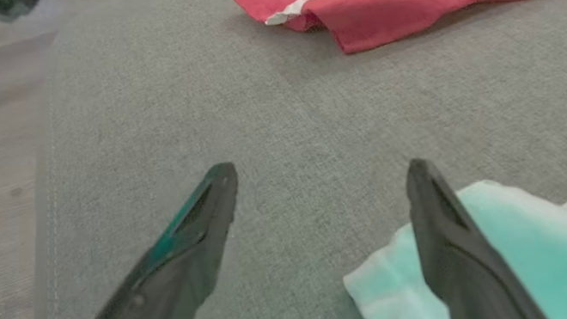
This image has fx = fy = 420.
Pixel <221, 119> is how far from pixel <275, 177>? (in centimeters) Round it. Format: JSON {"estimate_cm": 6}
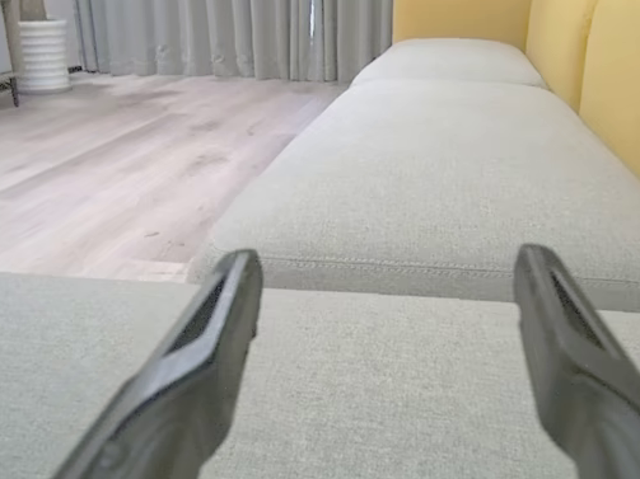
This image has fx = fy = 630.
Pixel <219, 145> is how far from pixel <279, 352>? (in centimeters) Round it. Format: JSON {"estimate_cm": 204}
